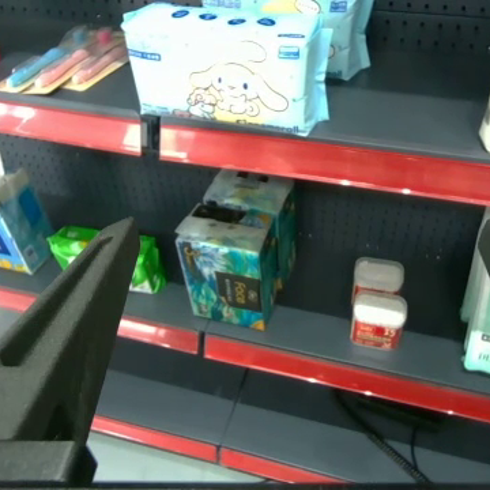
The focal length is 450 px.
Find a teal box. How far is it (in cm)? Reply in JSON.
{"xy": [226, 242], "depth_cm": 65.6}
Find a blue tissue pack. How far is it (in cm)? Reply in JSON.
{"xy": [229, 66], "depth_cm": 43.7}
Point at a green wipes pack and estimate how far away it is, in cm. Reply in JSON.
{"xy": [68, 242], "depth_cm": 77.4}
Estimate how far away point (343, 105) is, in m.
0.523
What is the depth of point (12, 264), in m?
0.835
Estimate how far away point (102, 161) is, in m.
0.909
